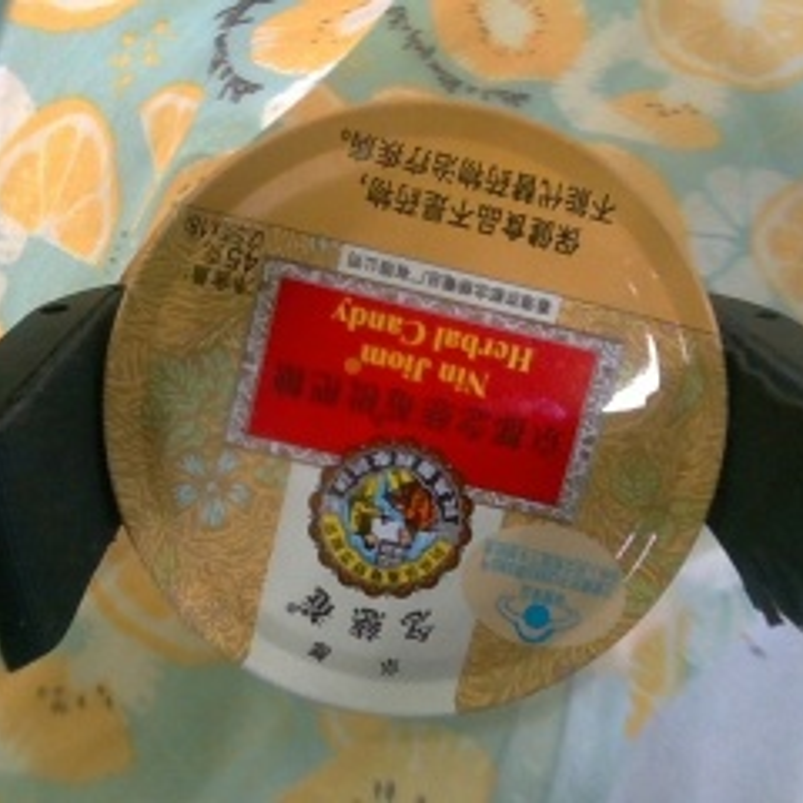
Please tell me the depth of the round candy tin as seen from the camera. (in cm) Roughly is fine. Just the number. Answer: 8
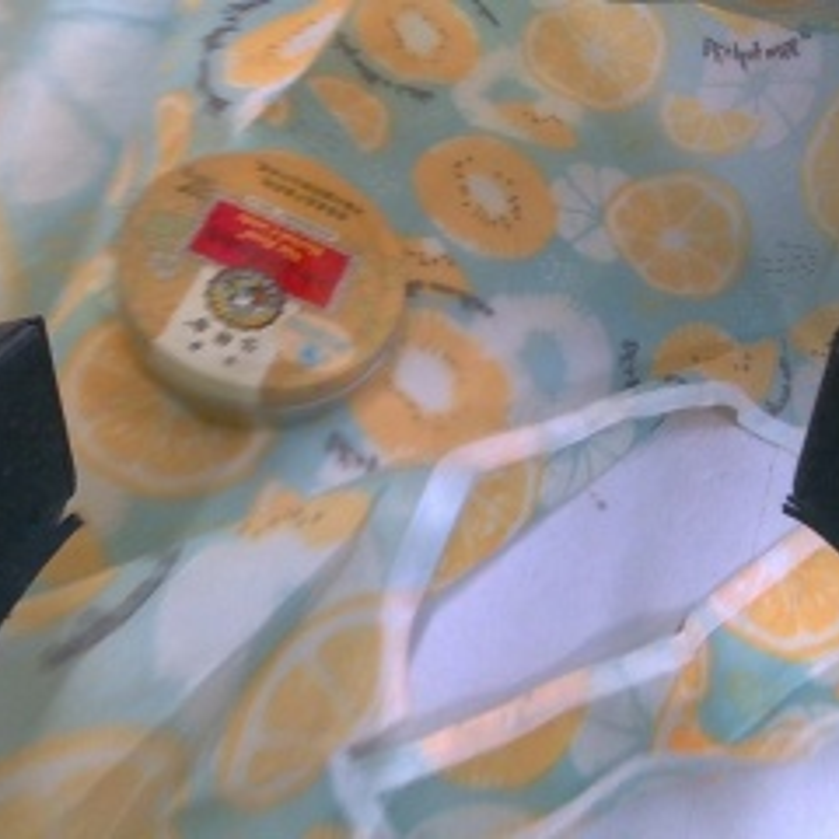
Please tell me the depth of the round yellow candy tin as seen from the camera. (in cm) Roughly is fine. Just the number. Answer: 19
